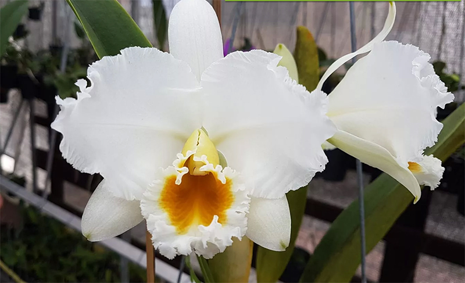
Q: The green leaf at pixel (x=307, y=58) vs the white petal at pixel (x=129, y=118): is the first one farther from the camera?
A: Yes.
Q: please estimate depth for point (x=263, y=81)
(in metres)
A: 0.286m.
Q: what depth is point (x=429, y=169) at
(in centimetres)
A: 32.3cm.
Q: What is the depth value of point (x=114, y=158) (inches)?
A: 11.7in.
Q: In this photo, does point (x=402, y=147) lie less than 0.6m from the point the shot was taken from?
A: Yes.
